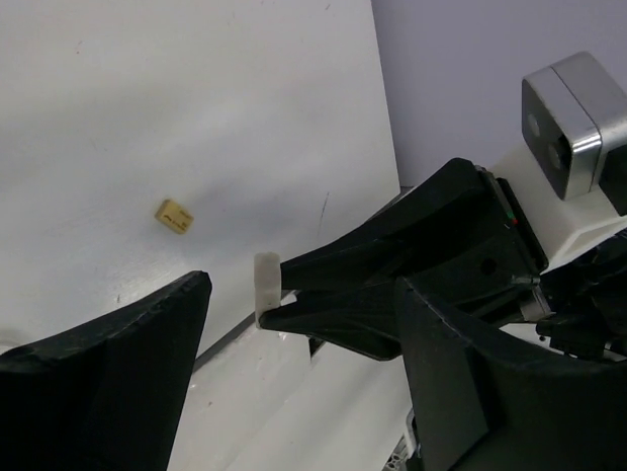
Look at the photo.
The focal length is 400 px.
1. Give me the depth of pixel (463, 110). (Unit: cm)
67.9 centimetres
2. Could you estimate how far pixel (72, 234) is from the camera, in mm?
335 millimetres
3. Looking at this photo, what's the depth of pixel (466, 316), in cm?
10.0 centimetres
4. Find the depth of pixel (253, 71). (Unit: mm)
469 millimetres
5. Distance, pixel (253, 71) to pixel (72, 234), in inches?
10.6 inches
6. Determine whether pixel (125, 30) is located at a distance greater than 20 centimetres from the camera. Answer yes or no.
yes
